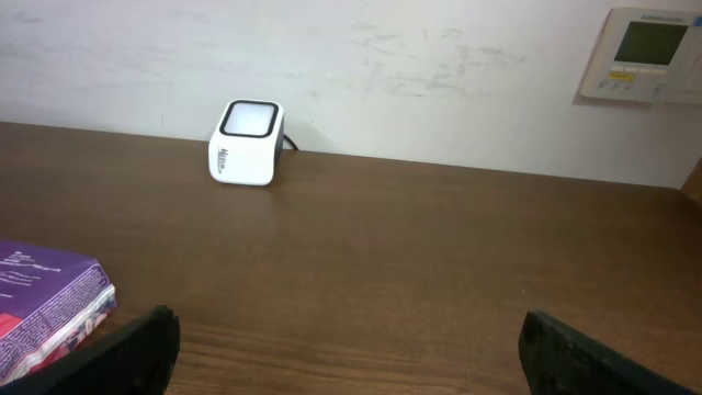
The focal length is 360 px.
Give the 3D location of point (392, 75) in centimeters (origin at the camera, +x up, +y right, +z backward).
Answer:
(19.2, 7.0, -56.6)

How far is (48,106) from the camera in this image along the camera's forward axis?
0.629 metres

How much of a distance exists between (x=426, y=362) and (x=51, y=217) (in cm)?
43.2

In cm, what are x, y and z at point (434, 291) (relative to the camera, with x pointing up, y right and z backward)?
(-9.4, 8.6, -35.2)

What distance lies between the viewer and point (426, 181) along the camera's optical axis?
0.568 metres

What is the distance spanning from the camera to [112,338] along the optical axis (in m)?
0.072

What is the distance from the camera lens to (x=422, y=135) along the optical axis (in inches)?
24.11

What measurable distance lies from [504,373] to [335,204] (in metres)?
0.279

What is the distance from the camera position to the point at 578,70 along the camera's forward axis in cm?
54.4

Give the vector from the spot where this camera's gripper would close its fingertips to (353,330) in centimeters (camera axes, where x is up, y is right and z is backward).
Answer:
(-7.9, 0.5, -20.7)

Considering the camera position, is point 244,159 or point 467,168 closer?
point 244,159

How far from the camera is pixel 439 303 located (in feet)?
1.106

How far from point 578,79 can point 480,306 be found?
426 millimetres

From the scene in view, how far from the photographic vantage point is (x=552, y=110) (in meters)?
0.577

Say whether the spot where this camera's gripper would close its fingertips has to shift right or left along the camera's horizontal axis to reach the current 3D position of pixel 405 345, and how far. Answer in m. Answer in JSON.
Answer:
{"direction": "right", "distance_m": 0.048}

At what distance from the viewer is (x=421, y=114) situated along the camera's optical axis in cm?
59.4

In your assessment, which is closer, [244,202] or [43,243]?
[43,243]

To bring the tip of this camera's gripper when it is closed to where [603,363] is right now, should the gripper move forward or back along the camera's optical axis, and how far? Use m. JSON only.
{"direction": "back", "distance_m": 0.029}

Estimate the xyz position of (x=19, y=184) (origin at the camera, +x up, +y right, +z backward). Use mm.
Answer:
(15, -426, -457)

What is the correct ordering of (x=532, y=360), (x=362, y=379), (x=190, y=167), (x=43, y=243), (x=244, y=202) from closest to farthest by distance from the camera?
1. (x=532, y=360)
2. (x=362, y=379)
3. (x=43, y=243)
4. (x=244, y=202)
5. (x=190, y=167)

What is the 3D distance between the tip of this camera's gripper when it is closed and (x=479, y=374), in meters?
0.231

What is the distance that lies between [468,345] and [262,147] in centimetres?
34.2

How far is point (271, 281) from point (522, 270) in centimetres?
27.2

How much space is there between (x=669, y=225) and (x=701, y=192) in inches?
6.32

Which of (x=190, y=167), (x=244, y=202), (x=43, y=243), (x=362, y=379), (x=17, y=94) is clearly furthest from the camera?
(x=17, y=94)

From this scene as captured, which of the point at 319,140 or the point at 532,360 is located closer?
the point at 532,360

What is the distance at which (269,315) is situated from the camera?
0.309 metres
